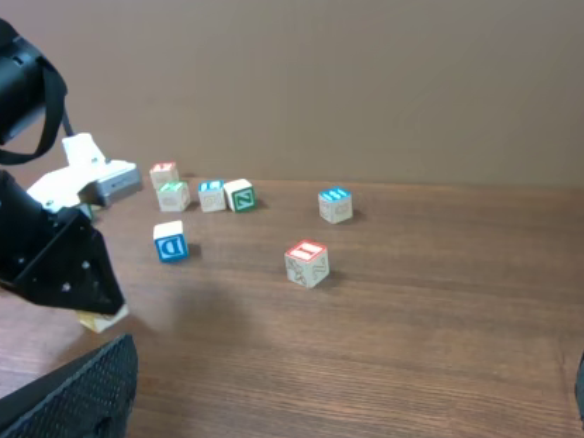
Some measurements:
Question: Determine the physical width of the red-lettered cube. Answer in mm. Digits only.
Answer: 41

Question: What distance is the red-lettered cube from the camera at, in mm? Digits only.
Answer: 414

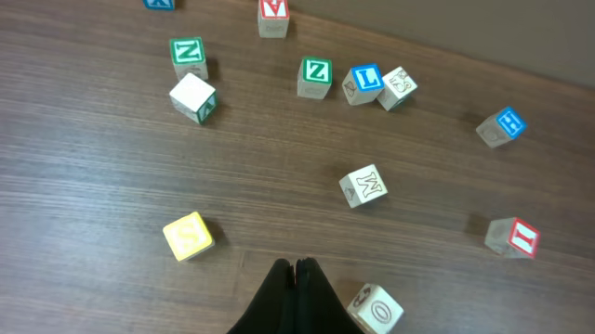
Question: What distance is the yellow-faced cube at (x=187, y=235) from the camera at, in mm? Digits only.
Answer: 239

